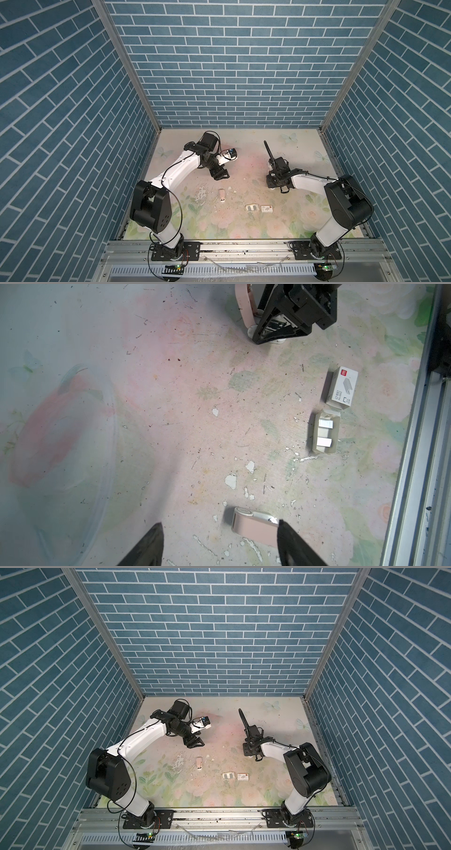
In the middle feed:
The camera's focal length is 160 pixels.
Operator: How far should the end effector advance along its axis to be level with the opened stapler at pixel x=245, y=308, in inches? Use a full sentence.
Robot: The approach depth from the fingertips to the opened stapler at pixel x=245, y=308 is about 7.8 in.
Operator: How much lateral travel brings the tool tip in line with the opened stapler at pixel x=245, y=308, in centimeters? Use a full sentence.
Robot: The sideways correction needed to align the end effector with the opened stapler at pixel x=245, y=308 is 3.7 cm to the right.
